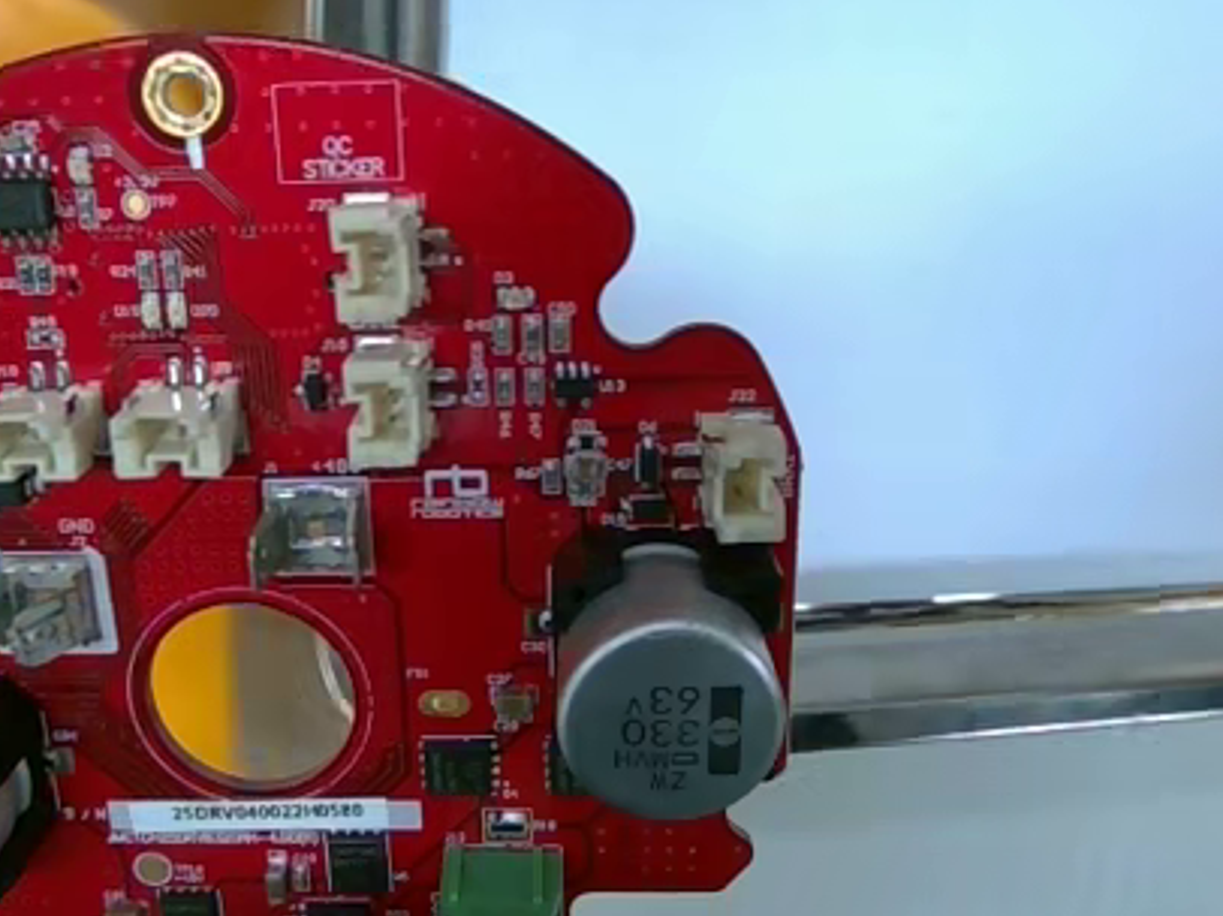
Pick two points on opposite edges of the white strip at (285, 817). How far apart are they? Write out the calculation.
True span ≈ 3.1 cm
Opposite edges: (109, 821), (419, 815)
Apparent span = √((419 - 109)² + (821 - 815)²) = 310 px
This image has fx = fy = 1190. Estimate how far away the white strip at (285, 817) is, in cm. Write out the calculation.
Distance = focal length × true span / apparent span = 1190 × 3.1 / 310 = 11.9 cm
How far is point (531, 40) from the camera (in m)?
0.244
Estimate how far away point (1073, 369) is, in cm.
29.2
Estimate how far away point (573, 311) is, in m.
0.103
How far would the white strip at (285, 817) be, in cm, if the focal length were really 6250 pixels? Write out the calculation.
Distance = focal length × true span / apparent span = 6250 × 3.1 / 310 = 62.5 cm
